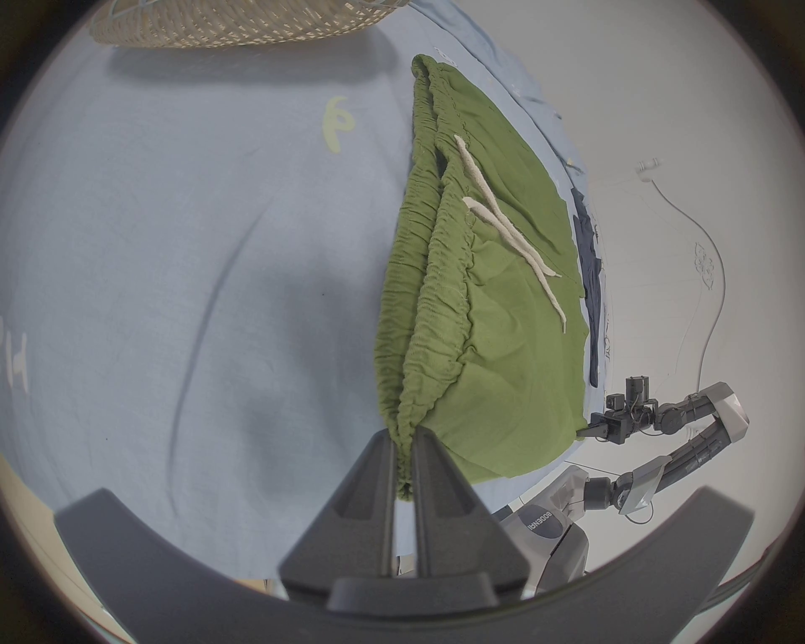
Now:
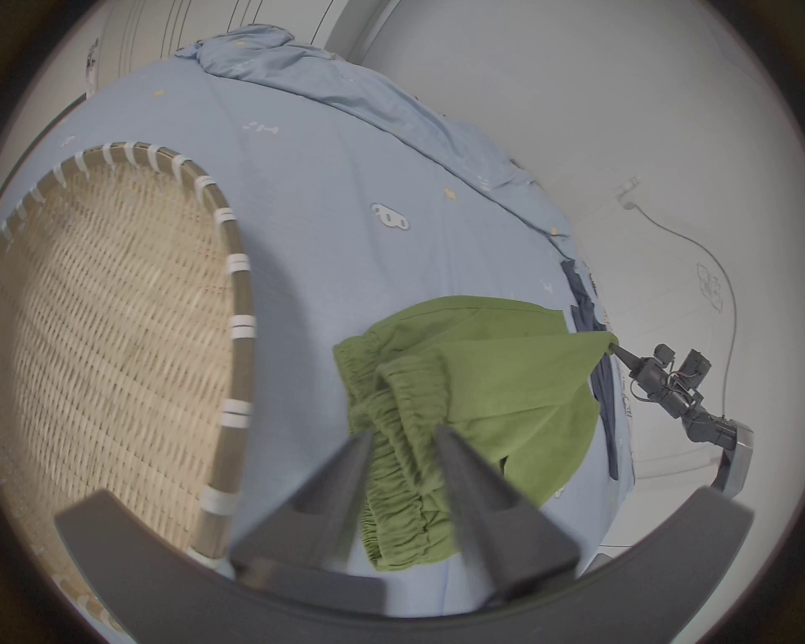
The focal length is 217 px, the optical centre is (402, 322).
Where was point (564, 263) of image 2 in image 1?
[573, 190]
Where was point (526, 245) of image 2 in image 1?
[543, 147]
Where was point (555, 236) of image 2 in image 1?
[570, 166]
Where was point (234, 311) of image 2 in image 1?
moved
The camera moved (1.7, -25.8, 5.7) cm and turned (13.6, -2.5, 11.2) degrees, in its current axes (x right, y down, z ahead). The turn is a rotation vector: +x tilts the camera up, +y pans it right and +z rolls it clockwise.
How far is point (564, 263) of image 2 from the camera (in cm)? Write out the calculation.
Match in image 1: (573, 190)
Lens distortion: too large to triangulate
Depth by eye ≈ 63.6 cm
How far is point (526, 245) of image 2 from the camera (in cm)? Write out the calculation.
Match in image 1: (543, 147)
Lens distortion: too large to triangulate
Depth by eye ≈ 48.3 cm
